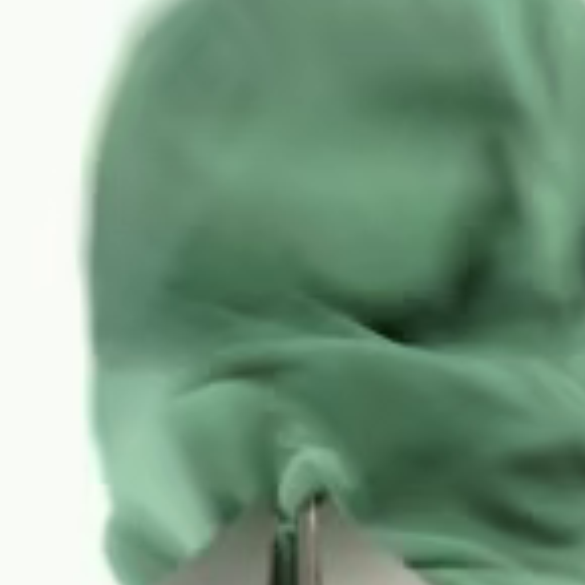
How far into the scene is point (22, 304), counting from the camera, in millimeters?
roughly 359 millimeters
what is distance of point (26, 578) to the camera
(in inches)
roughly 14.4 inches
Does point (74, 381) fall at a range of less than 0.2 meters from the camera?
no
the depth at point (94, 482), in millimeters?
roughly 359 millimeters
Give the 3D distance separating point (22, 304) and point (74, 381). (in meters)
roughly 0.036 meters
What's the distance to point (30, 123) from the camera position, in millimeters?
roughly 360 millimeters
